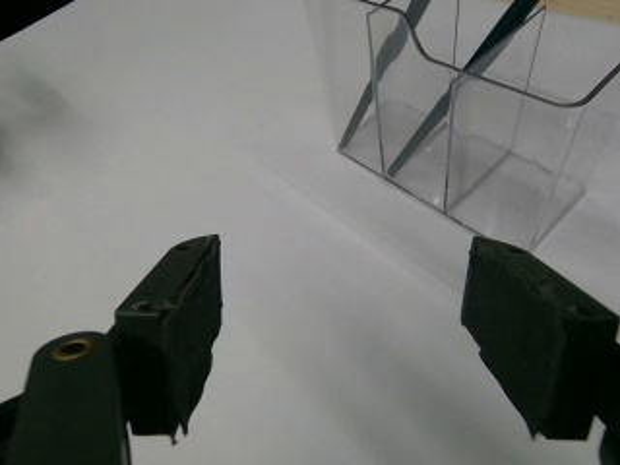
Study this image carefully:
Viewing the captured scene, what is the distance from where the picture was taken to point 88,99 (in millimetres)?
365

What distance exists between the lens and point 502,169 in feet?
0.538

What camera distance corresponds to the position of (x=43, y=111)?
1.217ft

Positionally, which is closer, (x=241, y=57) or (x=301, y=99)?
(x=301, y=99)

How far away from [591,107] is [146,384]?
14.8 cm

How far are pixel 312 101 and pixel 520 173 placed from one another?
0.168 metres

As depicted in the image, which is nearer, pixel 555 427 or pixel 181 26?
pixel 555 427

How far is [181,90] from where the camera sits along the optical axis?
1.115ft

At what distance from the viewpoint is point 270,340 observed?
0.638 feet

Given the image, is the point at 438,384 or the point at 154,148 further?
the point at 154,148

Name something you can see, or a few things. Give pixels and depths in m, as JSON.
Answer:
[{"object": "brushes", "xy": [498, 33], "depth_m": 0.169}, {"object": "holder", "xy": [481, 117], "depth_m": 0.153}]

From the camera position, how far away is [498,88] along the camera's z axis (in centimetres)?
13.8

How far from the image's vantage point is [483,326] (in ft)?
0.296

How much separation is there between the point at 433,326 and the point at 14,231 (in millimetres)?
277

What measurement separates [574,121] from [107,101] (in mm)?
350

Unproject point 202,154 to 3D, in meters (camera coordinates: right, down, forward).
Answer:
(-0.073, -0.054, 0.285)

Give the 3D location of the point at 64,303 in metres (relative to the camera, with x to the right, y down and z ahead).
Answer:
(-0.139, 0.040, 0.234)

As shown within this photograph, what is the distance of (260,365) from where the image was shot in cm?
18.9
